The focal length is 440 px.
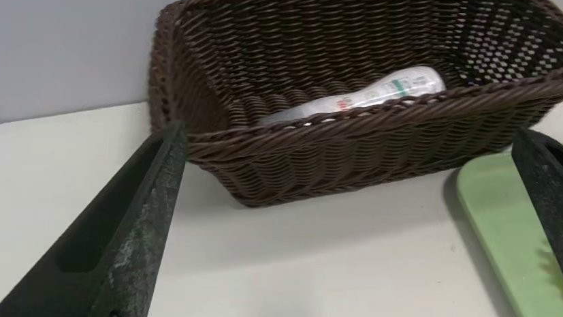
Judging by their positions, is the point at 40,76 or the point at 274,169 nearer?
the point at 274,169

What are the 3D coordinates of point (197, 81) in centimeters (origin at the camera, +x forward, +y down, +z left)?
(37.1, -6.4, 6.9)

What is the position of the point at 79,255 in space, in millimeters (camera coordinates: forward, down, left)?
(80, 17, 35)

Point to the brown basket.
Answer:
(357, 142)

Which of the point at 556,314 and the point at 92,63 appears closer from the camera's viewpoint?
the point at 556,314

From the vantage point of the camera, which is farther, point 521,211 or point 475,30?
point 475,30

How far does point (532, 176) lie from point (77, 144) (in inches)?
16.19

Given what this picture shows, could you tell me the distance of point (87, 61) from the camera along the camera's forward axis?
427mm

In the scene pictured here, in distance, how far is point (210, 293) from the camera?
0.297 meters

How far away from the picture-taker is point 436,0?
399mm

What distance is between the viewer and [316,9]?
0.391 meters

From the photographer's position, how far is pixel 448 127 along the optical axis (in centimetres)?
28.7

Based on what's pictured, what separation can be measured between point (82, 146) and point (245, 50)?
0.586 ft

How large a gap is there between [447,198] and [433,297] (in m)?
0.082

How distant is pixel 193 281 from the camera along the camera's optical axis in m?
0.305

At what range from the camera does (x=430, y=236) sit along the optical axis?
0.302 meters

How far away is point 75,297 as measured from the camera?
2.75 inches

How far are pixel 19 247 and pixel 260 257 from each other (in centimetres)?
18.9
